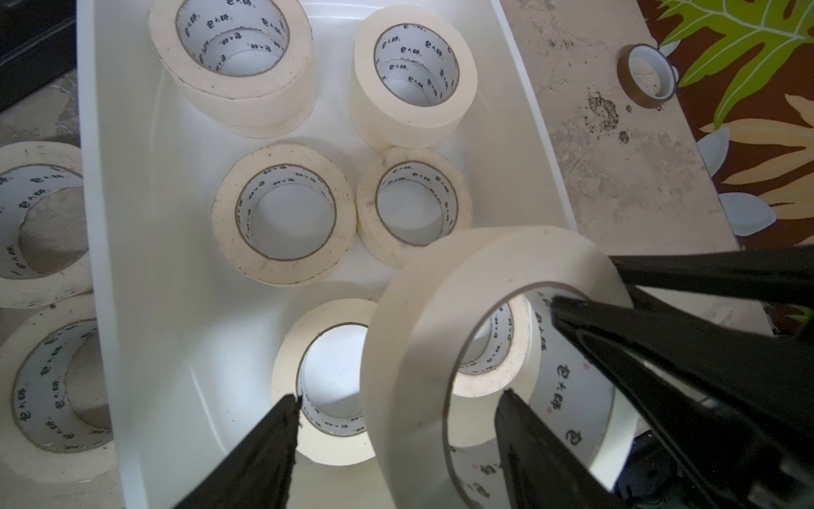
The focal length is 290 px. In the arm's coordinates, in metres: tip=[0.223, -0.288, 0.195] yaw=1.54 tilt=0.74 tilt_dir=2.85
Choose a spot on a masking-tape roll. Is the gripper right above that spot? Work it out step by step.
Masking-tape roll: at (462, 264)
Spot straight below the gripper: (404, 411)
Error right in the picture ≈ 0.013 m
Error up in the picture ≈ 0.042 m
Picture right, in the arm's axes = (cos(yaw), sin(yaw)) = (cos(1.54), sin(1.54)) = (0.031, 1.000)
Picture up, in the arm's axes = (-sin(yaw), cos(yaw)) = (-1.000, 0.031)
Move = error right × picture right + error up × picture up = 0.013 × (0.031, 1.000) + 0.042 × (-1.000, 0.031) = (-0.042, 0.014) m
Goal = tip + move = (0.223, -0.288) + (-0.042, 0.014) = (0.181, -0.274) m
Length of the move = √((-0.042)² + 0.014²) = 0.044 m
Lined up (within 0.02 m)? 0.044 ≥ 0.02, so no
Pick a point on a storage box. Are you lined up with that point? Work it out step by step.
Storage box: at (93, 221)
Spot straight below the gripper: (404, 411)
Error right in the picture ≈ -0.162 m
Error up in the picture ≈ 0.081 m
Picture right, in the arm's axes = (cos(yaw), sin(yaw)) = (cos(1.54), sin(1.54)) = (0.031, 1.000)
Picture up, in the arm's axes = (-sin(yaw), cos(yaw)) = (-1.000, 0.031)
Move = error right × picture right + error up × picture up = -0.162 × (0.031, 1.000) + 0.081 × (-1.000, 0.031) = (-0.086, -0.159) m
Goal = tip + move = (0.223, -0.288) + (-0.086, -0.159) = (0.137, -0.447) m
Length of the move = √((-0.086)² + (-0.159)²) = 0.181 m
Lined up (within 0.02 m)? 0.181 ≥ 0.02, so no
